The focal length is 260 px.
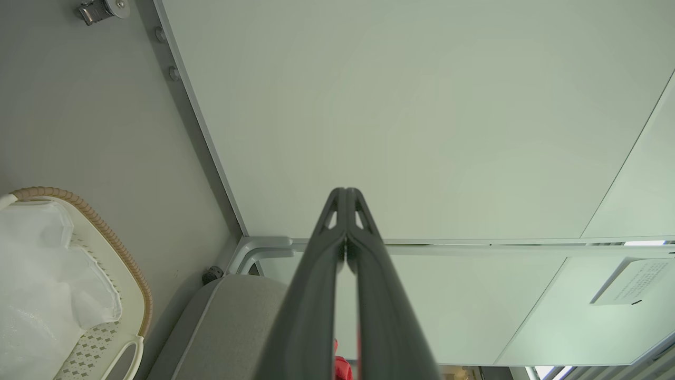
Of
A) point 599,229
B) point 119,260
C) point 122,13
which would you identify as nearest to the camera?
point 119,260

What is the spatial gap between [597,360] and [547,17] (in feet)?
6.037

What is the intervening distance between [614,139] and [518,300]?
2.403 feet

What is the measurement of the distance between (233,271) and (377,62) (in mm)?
778

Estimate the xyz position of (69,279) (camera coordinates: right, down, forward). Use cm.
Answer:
(-41.7, 15.4, 37.2)

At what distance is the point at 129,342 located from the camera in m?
0.386

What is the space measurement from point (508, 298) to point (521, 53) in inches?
38.02

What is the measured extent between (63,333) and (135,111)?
0.440 meters

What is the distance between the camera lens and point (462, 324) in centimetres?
117.5

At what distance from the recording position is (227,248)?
3.058 ft

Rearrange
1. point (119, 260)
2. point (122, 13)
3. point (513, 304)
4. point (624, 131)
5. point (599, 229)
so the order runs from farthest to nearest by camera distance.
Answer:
point (513, 304) > point (599, 229) > point (624, 131) > point (122, 13) > point (119, 260)

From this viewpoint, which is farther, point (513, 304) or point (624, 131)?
point (513, 304)

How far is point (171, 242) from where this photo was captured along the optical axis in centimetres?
66.5

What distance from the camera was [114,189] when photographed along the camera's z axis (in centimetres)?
50.8

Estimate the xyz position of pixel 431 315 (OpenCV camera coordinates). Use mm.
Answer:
(420, 609, 1146)

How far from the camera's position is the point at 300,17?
531 mm

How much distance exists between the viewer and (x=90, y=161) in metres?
0.460

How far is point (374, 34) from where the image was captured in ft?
1.768

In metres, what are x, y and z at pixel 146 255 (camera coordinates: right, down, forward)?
(-0.450, 0.174, 0.585)

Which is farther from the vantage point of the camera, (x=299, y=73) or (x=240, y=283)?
(x=240, y=283)

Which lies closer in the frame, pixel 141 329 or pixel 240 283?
pixel 141 329

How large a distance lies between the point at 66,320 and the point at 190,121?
1.778ft

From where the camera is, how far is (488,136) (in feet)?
2.140
